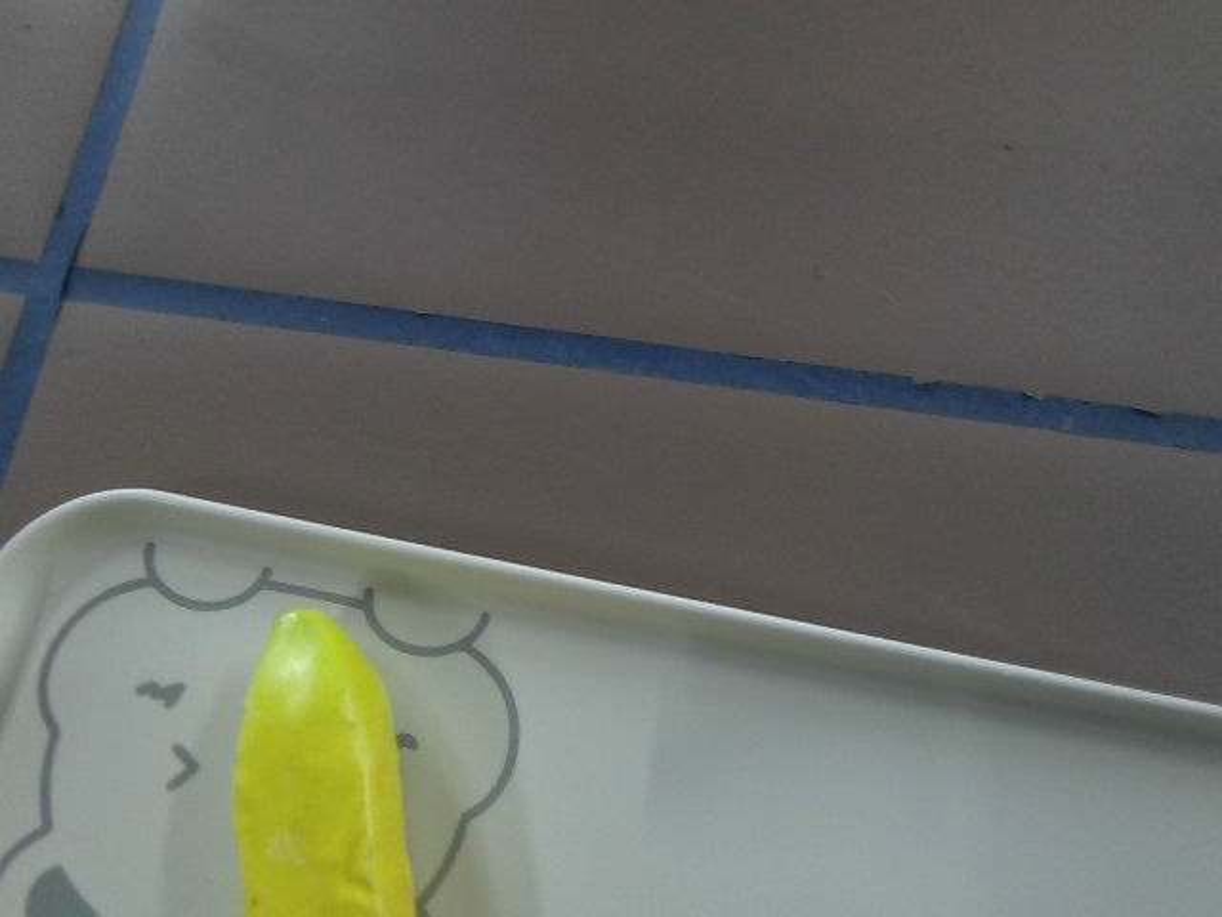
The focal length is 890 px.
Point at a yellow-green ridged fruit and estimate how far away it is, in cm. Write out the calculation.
Location: (316, 774)
Edges: (234, 776), (396, 757)
Apparent span = √((396 − 234)² + (776 − 757)²) = 163 px
Physical span ≈ 3.1 cm
Depth = focal length × physical span ÷ apparent span = 890 × 3.1 ÷ 163 = 16.9 cm
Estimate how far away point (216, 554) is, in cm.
21.4
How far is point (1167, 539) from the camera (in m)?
0.24
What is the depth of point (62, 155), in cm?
23.7
